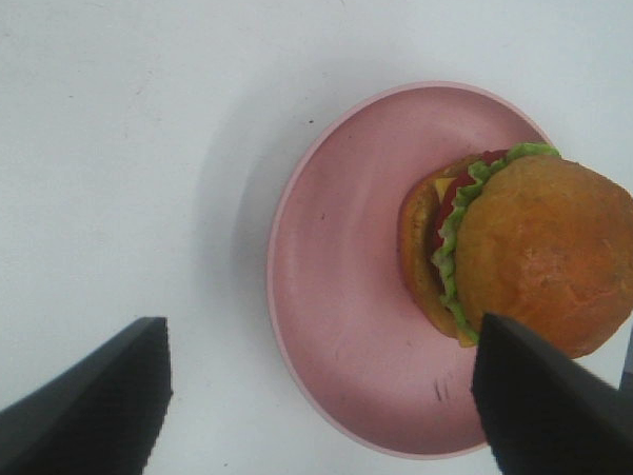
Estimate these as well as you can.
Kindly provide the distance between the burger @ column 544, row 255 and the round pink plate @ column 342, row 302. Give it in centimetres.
approx. 11.0 cm

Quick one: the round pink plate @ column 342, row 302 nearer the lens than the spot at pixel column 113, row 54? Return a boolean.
false

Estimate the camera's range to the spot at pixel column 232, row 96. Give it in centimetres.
approx. 27.4 cm

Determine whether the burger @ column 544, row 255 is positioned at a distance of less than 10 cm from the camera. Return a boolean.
false

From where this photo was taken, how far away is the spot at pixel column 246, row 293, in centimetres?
approx. 27.8 cm

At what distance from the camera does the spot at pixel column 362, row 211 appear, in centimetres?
approx. 30.0 cm

